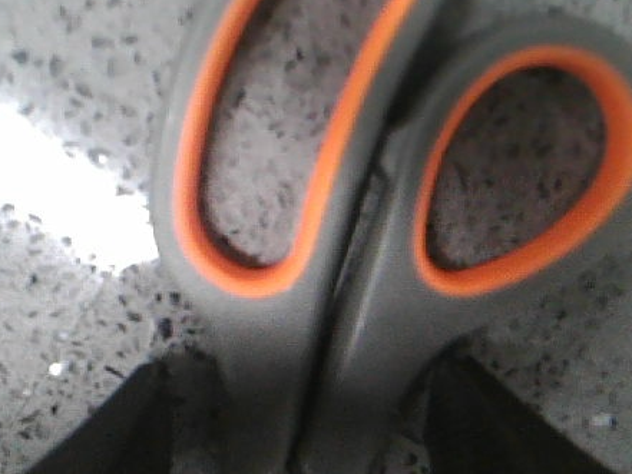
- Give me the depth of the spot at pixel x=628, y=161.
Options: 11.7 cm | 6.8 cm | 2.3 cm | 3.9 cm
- 11.7 cm
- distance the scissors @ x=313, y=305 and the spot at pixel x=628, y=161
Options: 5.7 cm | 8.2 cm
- 5.7 cm
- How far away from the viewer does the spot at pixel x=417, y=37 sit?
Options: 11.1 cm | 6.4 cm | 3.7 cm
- 11.1 cm
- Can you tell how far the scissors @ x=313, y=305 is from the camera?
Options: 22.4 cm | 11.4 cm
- 11.4 cm
